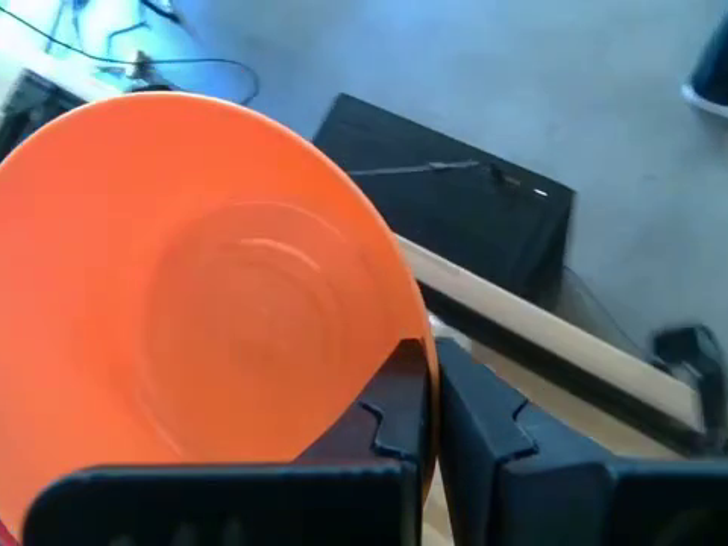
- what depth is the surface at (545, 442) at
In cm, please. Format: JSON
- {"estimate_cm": 6.1}
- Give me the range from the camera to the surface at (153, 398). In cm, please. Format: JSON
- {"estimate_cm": 14.3}
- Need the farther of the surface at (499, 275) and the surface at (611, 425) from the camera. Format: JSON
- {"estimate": "surface at (499, 275)"}
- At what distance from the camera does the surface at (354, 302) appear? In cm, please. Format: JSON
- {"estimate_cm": 12.6}
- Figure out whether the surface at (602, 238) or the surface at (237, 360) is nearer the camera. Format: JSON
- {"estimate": "surface at (237, 360)"}
